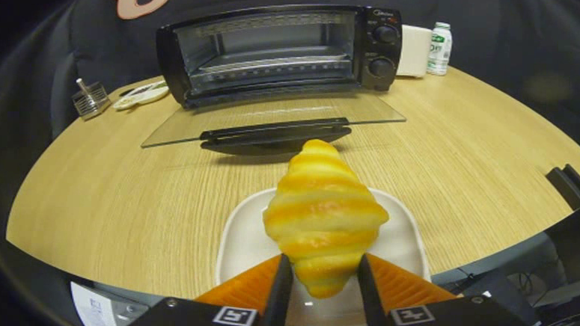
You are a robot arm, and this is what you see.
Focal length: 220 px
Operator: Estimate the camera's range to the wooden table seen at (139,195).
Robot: 18.2 centimeters
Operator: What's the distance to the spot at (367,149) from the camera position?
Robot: 22.3 centimeters
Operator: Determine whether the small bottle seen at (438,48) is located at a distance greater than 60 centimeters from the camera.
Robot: no
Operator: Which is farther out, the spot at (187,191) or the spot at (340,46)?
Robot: the spot at (340,46)
